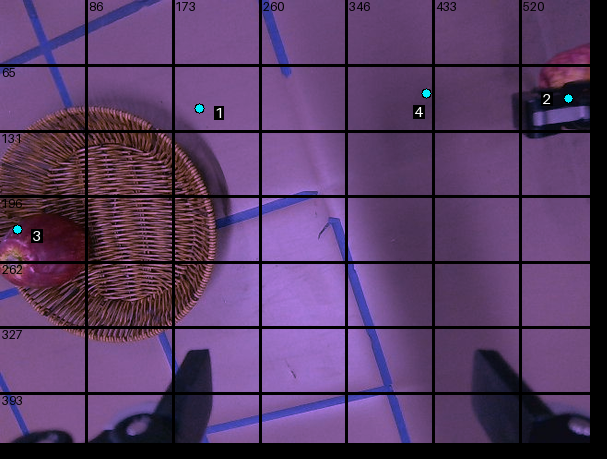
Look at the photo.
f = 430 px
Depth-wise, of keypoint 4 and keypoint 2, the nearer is keypoint 2.
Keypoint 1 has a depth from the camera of 44.9cm.
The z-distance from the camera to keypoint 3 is 42.3cm.
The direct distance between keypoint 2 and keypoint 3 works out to 49.1cm.
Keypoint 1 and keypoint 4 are 23.0cm apart.
